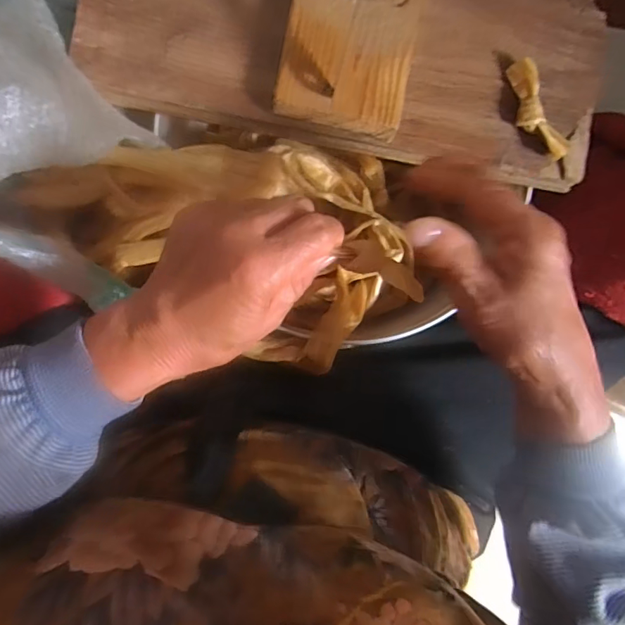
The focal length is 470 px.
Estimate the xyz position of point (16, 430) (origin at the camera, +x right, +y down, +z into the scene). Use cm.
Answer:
(-14.3, 5.7, 22.6)

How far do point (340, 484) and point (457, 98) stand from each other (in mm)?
291

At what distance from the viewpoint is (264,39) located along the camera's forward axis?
0.335 meters

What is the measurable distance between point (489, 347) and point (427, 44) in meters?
0.235

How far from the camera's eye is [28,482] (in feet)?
0.764

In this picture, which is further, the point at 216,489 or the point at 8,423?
the point at 216,489

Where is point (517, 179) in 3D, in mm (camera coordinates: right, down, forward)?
(161, -105, 366)

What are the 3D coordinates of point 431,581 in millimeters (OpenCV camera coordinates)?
(62, 140, 244)

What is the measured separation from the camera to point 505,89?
14.11 inches

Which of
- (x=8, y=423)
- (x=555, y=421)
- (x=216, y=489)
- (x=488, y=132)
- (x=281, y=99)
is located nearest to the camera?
(x=8, y=423)

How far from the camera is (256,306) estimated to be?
9.40 inches

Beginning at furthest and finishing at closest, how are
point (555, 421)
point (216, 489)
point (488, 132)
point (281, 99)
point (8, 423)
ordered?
point (488, 132) > point (281, 99) > point (216, 489) > point (555, 421) > point (8, 423)

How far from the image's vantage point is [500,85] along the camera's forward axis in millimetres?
358

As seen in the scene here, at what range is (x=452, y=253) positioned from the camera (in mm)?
241

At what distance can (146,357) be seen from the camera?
0.246 meters

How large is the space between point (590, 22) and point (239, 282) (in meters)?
0.355

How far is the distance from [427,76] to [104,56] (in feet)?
0.750

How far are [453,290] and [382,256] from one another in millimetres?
55

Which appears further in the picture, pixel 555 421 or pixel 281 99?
pixel 281 99

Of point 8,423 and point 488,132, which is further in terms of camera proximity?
point 488,132

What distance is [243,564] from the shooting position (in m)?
0.233

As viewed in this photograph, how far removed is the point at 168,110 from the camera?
33.3cm

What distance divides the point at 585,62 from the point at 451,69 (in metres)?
0.111
